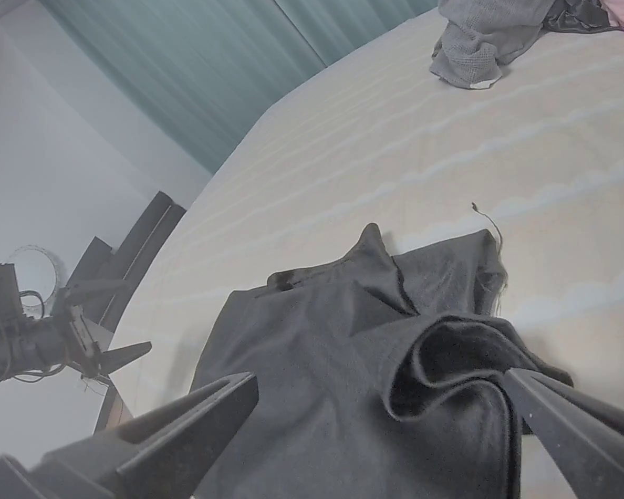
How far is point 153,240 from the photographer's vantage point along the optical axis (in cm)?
223.3

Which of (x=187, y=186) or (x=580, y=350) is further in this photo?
(x=187, y=186)

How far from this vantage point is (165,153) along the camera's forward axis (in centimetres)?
233.4

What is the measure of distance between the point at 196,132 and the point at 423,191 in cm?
248.7

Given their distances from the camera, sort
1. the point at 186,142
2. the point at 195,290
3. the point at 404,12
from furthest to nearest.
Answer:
the point at 186,142
the point at 404,12
the point at 195,290

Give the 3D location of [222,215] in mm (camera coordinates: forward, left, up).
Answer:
(632, 209, 77)

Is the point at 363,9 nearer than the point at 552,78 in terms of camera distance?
No

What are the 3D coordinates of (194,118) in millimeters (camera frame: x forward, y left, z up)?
(2103, 1014, 1054)

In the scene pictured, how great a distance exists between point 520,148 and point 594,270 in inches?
4.84

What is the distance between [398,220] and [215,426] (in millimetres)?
199

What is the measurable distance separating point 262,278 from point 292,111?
2.461 feet

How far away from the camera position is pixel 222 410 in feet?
0.249

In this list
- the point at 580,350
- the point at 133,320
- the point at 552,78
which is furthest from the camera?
the point at 133,320

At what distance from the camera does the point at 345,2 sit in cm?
109.8

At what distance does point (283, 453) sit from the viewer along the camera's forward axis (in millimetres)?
156

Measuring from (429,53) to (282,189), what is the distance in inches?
15.58

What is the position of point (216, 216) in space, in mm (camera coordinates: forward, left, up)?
(668, 236, 79)

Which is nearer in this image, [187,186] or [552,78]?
[552,78]

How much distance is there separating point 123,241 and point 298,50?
1.903 metres

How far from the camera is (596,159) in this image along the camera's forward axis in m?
0.115

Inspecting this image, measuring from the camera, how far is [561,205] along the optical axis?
0.124 meters

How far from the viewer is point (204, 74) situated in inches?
67.96

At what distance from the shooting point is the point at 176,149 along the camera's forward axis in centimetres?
240.3
